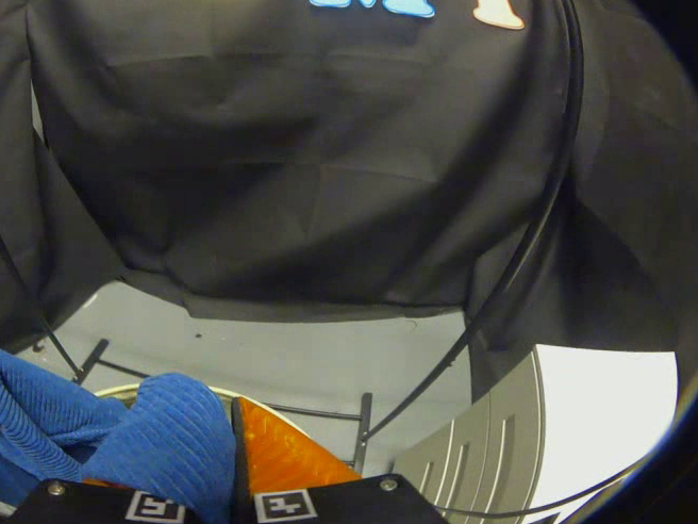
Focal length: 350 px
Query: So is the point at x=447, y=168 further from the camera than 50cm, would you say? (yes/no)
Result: Yes.
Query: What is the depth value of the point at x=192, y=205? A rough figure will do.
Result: 88cm.
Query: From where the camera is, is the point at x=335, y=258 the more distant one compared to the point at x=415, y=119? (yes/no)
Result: Yes.
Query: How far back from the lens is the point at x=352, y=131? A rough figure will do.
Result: 82cm.
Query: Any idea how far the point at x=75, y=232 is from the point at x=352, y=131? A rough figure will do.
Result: 95cm.
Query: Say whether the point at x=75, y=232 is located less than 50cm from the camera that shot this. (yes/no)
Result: No.
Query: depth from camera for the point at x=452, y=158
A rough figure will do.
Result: 88cm.
